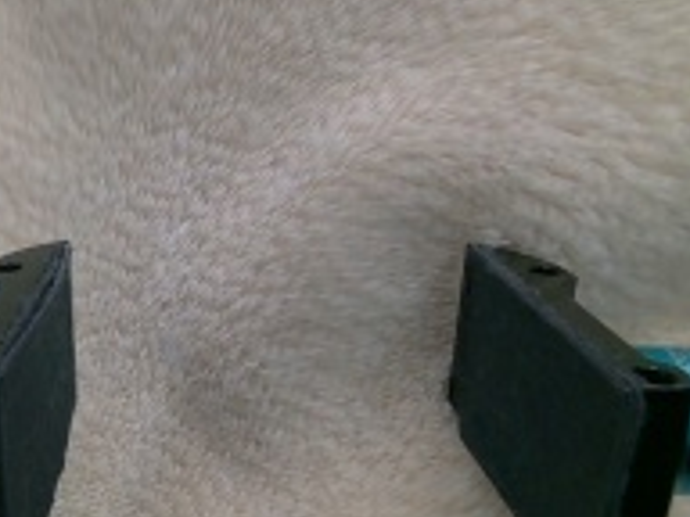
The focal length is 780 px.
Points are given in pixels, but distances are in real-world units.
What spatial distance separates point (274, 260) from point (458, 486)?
5.6cm

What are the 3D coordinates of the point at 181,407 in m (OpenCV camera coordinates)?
(-0.033, 0.030, 0.153)

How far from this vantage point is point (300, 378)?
155mm

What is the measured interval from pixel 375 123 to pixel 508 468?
0.086 metres

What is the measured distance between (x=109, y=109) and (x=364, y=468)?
0.095 meters

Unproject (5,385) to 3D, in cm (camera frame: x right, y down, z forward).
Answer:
(-3.5, 1.3, 7.5)

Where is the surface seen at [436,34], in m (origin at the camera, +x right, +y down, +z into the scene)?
(0.019, -0.050, 0.183)

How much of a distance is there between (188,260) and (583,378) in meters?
0.091

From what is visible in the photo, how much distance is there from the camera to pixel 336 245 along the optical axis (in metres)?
0.163

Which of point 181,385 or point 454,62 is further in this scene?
point 454,62

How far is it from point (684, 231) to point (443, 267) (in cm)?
4.8

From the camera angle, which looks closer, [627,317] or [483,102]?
[627,317]

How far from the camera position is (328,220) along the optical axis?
0.539ft

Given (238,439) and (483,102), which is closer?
(238,439)

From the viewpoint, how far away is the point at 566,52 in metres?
0.184

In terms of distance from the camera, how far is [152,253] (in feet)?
0.524

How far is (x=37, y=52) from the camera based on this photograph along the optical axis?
0.173 meters

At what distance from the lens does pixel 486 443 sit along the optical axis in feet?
0.396

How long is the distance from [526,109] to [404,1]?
0.037m

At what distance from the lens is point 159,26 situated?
0.176m

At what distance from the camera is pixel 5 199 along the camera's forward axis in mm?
158

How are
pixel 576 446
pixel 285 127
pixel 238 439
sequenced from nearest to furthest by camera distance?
pixel 576 446 → pixel 238 439 → pixel 285 127

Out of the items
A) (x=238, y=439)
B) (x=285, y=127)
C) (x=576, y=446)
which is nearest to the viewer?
(x=576, y=446)
